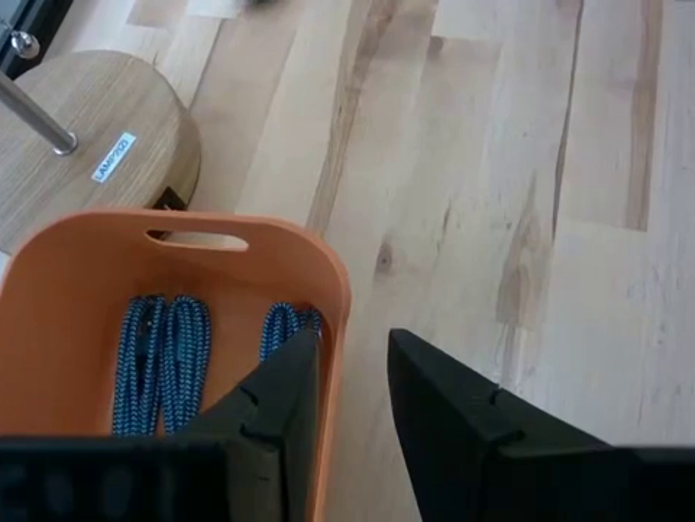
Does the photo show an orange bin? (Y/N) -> Y
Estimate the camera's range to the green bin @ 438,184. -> No green bin in this image
